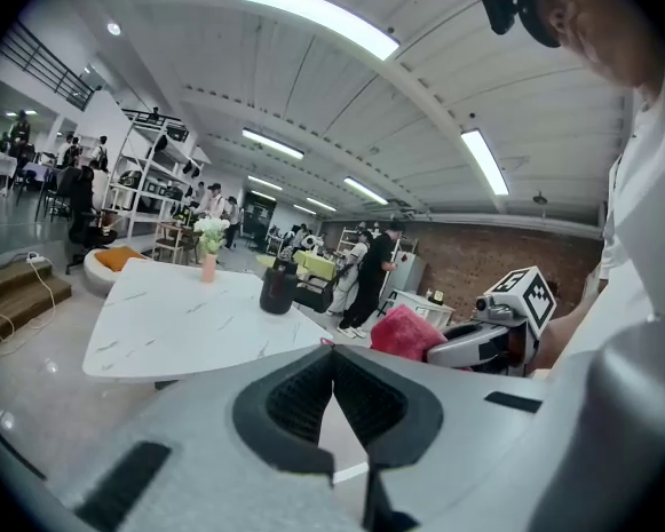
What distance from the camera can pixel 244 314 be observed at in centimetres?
57.2

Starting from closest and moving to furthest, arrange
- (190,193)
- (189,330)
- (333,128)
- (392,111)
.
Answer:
(189,330), (392,111), (333,128), (190,193)

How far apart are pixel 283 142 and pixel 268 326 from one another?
3260mm

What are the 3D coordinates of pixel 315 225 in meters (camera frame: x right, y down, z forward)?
(-0.589, -1.378, 5.801)

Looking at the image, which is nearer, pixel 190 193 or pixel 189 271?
pixel 189 271

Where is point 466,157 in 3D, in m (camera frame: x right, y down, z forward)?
(1.671, -1.336, 1.600)

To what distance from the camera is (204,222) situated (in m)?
0.60

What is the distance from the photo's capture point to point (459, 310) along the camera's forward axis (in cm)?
293.4

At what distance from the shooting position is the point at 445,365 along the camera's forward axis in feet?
0.52

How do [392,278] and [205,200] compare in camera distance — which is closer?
[205,200]

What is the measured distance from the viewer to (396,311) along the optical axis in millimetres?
199

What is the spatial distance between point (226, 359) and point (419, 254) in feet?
14.46

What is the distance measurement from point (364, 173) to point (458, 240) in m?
2.47

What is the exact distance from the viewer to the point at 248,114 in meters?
2.13

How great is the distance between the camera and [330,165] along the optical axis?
3.65 metres

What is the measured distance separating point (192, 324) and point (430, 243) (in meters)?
4.44

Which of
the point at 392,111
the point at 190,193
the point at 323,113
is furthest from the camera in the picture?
the point at 190,193

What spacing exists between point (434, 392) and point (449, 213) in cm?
433.7

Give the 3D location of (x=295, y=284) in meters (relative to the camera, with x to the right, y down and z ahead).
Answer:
(-0.149, 0.075, 0.691)

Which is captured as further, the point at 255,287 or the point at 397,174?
the point at 397,174

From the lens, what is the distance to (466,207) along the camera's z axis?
10.046 ft

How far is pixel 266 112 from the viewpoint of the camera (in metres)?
2.20

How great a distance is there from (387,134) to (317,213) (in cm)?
393.4
